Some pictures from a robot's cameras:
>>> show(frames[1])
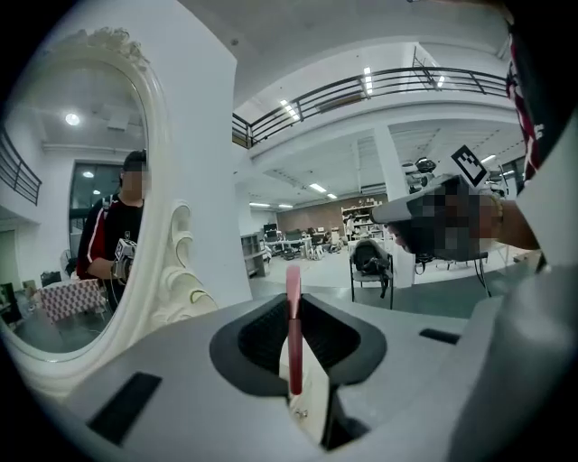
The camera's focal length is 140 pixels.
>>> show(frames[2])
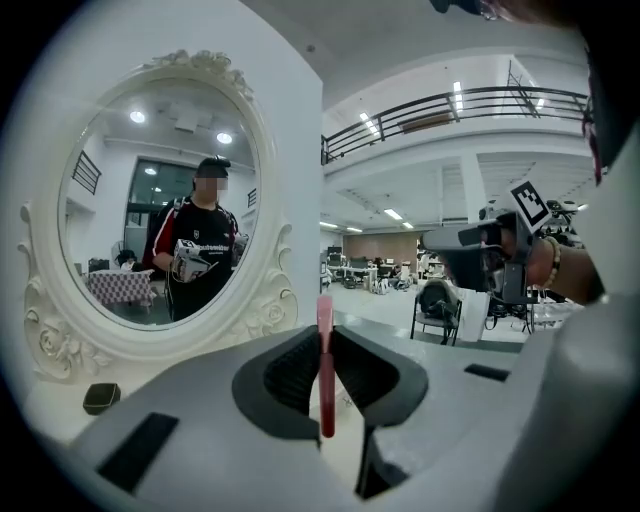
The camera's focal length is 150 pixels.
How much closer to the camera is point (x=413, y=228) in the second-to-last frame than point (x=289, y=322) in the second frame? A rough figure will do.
9 in
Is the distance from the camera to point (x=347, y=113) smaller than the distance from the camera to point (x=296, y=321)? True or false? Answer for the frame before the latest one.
False
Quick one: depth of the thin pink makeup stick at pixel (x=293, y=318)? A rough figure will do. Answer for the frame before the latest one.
4 in
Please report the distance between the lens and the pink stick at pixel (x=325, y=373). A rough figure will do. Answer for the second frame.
4 in
